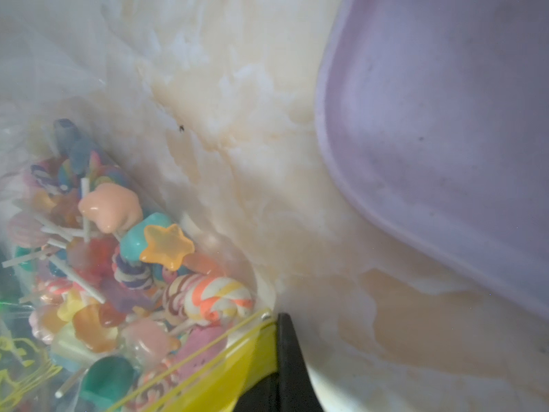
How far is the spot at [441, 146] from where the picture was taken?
Around 63 millimeters.
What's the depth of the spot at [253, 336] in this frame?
90 millimeters.
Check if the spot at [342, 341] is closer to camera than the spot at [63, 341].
yes
